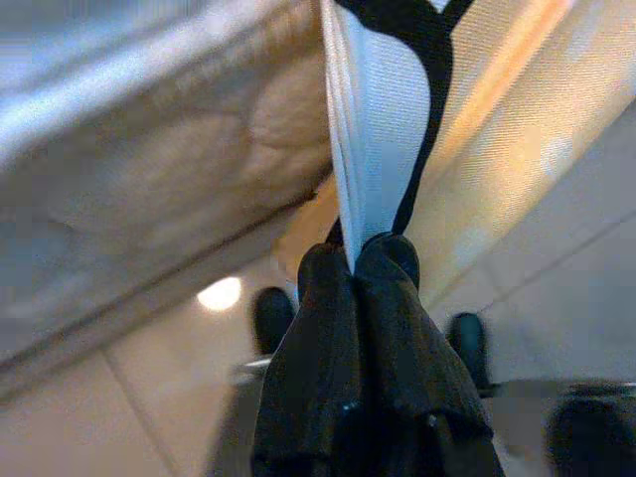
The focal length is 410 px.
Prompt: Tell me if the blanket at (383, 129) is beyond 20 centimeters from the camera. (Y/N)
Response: N

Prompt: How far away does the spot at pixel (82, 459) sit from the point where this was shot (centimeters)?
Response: It's roughly 57.8 centimeters from the lens.

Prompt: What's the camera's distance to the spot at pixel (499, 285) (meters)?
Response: It's about 0.630 meters away.

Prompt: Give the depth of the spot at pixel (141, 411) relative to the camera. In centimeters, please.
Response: Around 58.4 centimeters.

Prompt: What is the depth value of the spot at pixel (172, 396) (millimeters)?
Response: 587 millimeters, roughly.

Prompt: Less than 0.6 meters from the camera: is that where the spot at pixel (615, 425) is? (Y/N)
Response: Y

